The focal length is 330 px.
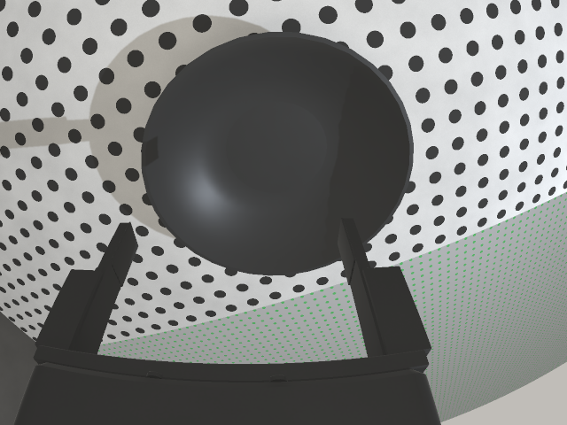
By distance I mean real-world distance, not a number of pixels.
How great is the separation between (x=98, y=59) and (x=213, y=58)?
0.321ft

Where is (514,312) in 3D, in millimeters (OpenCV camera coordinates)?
(1611, 689, 1852)

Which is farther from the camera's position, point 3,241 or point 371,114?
point 3,241

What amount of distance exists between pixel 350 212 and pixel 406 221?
7.7 cm

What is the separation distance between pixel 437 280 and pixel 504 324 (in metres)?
1.037

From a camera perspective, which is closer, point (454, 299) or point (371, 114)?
point (371, 114)

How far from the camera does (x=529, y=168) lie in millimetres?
280

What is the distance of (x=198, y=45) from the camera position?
0.200 metres

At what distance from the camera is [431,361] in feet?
6.833

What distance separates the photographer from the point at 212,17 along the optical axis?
19.0 cm

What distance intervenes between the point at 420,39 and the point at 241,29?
0.129m

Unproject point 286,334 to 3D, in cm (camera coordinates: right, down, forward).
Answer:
(1.9, 64.0, 166.3)

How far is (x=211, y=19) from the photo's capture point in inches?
7.50

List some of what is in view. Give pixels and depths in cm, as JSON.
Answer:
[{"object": "bowl", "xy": [275, 152], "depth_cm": 24.9}]

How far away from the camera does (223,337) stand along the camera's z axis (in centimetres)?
164.8

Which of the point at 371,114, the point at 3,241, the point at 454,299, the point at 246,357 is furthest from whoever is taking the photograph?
the point at 246,357

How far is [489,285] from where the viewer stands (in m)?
1.612

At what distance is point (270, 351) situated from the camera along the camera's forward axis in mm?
1756
